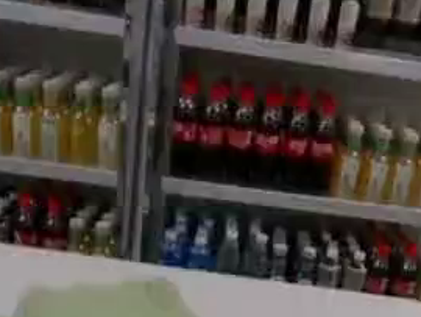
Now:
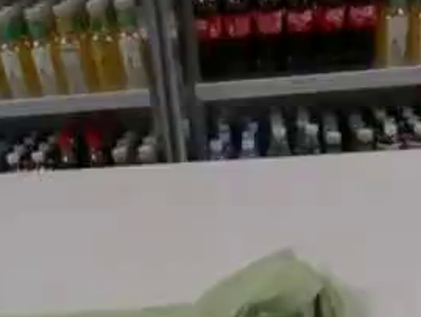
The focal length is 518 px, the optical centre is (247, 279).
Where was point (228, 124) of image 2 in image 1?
[186, 216]
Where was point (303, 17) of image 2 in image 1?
[270, 141]
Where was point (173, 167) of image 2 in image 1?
[126, 265]
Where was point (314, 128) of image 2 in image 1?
[264, 238]
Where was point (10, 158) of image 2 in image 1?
out of view
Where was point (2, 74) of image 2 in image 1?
out of view
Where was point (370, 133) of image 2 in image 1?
[314, 252]
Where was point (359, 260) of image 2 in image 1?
out of view
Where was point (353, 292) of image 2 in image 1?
out of view
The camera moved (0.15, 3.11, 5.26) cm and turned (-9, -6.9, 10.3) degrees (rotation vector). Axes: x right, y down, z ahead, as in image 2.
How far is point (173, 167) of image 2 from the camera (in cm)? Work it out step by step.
In image 1: (126, 265)
Lens distortion: small
Corrected for the turn = (126, 265) rotated by (9, 6.9, -10.3) degrees = (181, 200)
Disparity in y = 200 - 167 = 33 px
Pixels from centre = 200 - 279 = -79 px
Depth = (focal length * move down - pixels from centre * move ahead) / disparity = (518 * 3.11 - (-79) * 5.26) / 33 = (1610.98 - (-415.54)) / 33 = 2026.52 / 33 = 61.4 cm
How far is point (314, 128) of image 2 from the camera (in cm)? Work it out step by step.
In image 1: (264, 238)
Lens distortion: small
Corrected for the turn = (264, 238) rotated by (9, 6.9, -10.3) degrees = (313, 146)
Disparity in y = 146 - 128 = 18 px
Pixels from centre = 146 - 279 = -133 px
Depth = (focal length * move down - pixels from centre * move ahead) / disparity = (518 * 3.11 - (-133) * 5.26) / 18 = (1610.98 - (-699.58)) / 18 = 2310.56 / 18 = 128.4 cm
